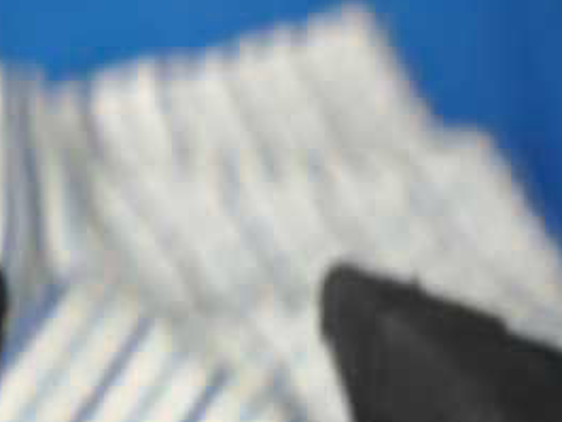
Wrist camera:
Q1. Quick one: the towel @ column 213, row 410 nearer the lens than the point at column 541, row 399?
(A) Yes
(B) No
A1. B

Q2. The point at column 259, row 287: more than 20 centimetres from the lens or not?
(A) No
(B) Yes
A2. B

Q3. Distance of the point at column 270, row 147 from the lens?
(A) 45.8 centimetres
(B) 179.2 centimetres
(C) 354.5 centimetres
(D) 90.6 centimetres
A3. A

Q4. How much more distant from the viewpoint is the point at column 397, row 147 than the point at column 488, row 327?
(A) 67.9 centimetres
(B) 33.6 centimetres
(C) 137.5 centimetres
(D) 16.6 centimetres
A4. B

